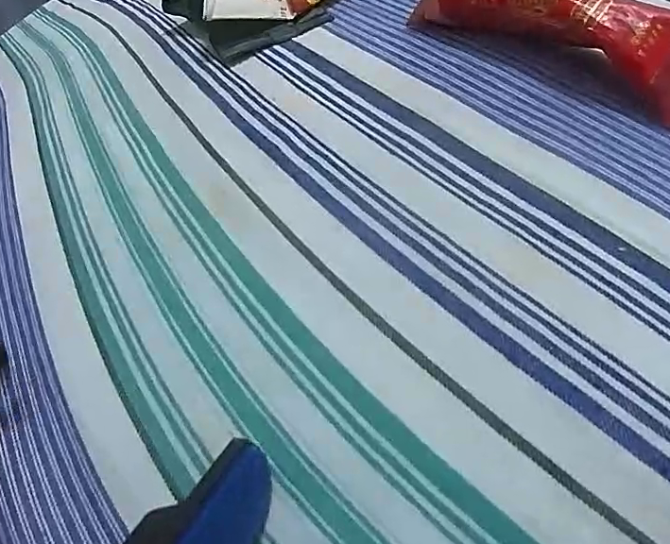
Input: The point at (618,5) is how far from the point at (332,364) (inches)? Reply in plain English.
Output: Straight line: 5.8 in.
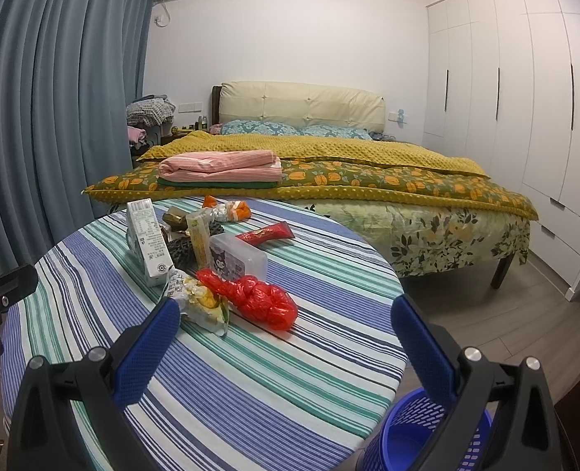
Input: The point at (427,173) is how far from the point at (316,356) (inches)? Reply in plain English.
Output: Straight line: 42.3 in.
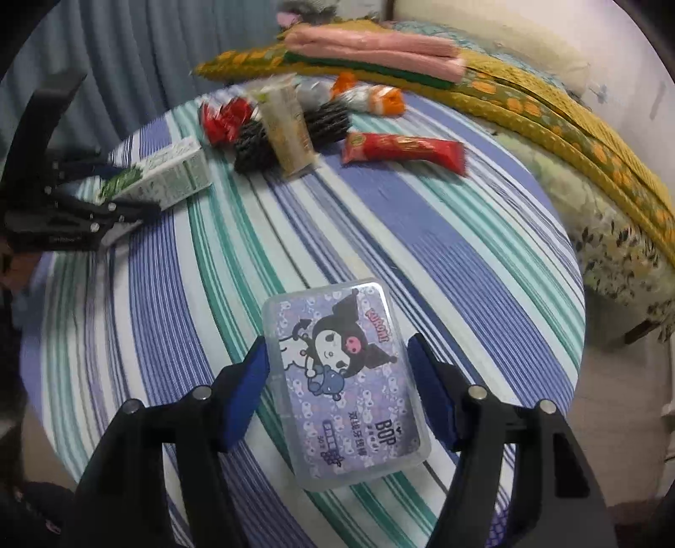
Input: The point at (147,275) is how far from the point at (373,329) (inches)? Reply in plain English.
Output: Straight line: 6.9 in.
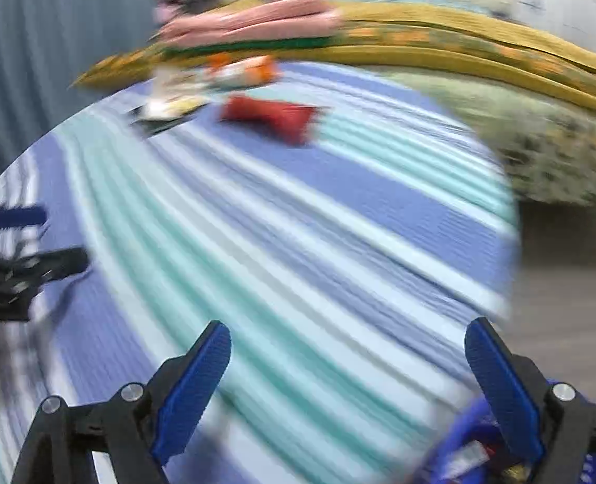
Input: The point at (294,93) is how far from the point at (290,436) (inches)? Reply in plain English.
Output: Straight line: 14.8 in.
